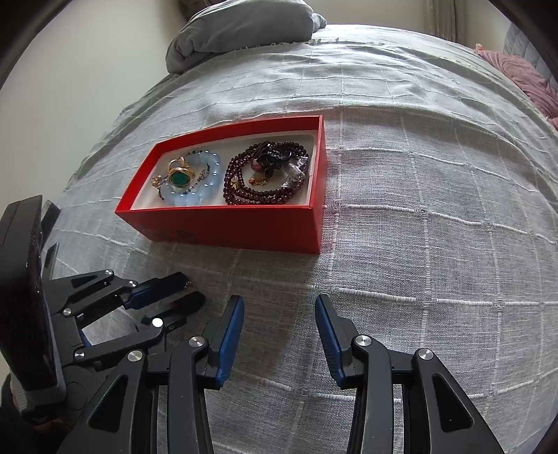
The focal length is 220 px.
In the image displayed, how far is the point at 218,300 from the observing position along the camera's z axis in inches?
6.16

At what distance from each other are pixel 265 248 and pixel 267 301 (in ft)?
0.129

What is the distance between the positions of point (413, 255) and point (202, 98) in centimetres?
46.4

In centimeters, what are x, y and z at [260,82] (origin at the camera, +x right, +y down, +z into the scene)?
(-3.7, -30.5, 31.8)

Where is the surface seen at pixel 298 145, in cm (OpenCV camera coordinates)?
(1.4, -7.5, 14.9)

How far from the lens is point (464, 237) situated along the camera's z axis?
0.126 m

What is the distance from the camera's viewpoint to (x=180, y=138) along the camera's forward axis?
0.180m

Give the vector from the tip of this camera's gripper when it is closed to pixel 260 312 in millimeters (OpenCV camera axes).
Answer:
(-15, 10, 16)

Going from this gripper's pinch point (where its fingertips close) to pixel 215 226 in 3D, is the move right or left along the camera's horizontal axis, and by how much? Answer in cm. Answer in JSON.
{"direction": "left", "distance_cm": 4.6}

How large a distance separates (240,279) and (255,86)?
35.5 cm

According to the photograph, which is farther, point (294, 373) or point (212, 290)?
point (212, 290)

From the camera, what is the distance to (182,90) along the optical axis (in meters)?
0.434

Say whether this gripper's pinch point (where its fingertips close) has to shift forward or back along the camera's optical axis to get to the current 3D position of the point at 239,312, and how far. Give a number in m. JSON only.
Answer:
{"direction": "back", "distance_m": 0.020}

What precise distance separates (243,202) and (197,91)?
462mm

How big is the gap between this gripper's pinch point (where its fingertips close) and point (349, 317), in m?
0.045

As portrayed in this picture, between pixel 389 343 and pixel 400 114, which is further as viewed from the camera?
pixel 400 114

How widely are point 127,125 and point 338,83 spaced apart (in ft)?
1.796

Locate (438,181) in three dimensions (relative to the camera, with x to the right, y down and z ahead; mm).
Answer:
(145, -59, 152)

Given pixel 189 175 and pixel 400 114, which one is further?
pixel 400 114

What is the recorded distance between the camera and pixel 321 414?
0.103m

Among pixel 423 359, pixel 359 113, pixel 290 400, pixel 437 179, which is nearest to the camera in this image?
pixel 423 359

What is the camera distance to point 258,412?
0.368 ft

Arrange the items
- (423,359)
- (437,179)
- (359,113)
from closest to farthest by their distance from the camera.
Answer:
(423,359) → (437,179) → (359,113)

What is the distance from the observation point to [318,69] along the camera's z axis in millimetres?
294

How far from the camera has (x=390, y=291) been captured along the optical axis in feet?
0.421

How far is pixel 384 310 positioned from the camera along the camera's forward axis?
0.408 ft

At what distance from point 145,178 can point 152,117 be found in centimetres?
38.2
